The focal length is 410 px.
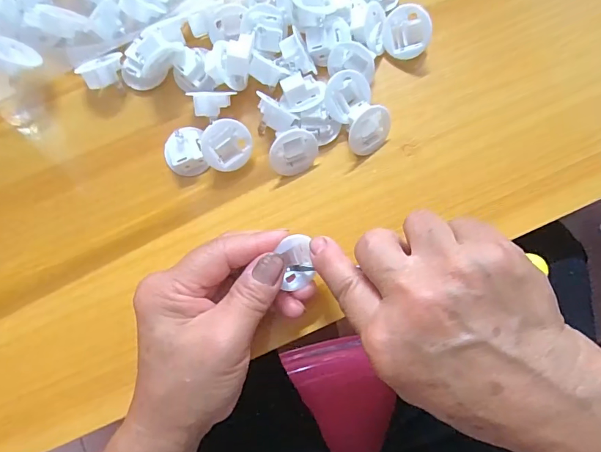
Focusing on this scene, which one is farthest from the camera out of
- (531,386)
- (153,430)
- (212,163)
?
(212,163)

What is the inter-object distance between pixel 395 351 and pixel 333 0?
229mm

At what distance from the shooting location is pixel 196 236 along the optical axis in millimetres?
271

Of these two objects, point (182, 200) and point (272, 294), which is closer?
point (272, 294)

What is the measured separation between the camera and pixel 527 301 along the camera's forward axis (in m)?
0.170

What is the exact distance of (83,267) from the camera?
0.273 meters

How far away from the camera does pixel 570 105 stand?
0.931ft

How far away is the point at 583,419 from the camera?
0.521ft

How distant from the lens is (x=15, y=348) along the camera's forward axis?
0.265 metres

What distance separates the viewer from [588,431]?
15.9cm

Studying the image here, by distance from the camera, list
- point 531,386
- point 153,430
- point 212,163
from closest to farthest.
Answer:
point 531,386
point 153,430
point 212,163

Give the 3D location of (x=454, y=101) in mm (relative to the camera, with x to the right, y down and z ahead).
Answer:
(107, -86, 285)

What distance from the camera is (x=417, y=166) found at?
277mm

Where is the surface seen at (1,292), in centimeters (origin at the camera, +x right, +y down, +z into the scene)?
(-19.8, 4.4, 27.1)

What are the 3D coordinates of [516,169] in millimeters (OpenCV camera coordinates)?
(145, -38, 276)

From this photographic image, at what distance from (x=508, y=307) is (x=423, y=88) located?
176 millimetres

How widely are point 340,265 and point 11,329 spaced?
0.719ft

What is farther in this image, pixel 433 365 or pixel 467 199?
pixel 467 199

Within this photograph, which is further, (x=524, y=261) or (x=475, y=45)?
(x=475, y=45)

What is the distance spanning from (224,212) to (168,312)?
3.62 inches

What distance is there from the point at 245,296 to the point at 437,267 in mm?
96

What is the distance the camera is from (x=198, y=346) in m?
0.191

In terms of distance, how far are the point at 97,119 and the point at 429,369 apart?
0.267 meters
